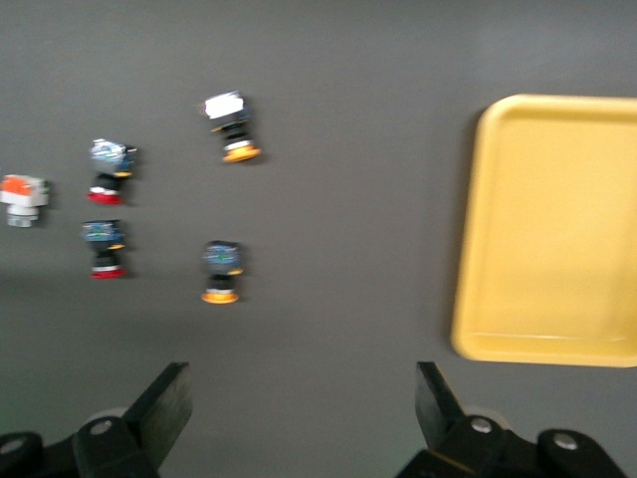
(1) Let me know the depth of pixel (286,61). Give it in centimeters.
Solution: Depth: 45.9 cm.
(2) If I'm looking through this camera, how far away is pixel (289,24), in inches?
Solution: Looks like 17.7 in.
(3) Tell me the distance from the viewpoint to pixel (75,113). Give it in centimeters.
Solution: The depth is 48.0 cm.
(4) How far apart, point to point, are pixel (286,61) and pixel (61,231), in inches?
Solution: 14.7 in or so.
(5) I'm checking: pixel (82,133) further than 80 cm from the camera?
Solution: no
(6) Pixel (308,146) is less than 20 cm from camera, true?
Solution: no
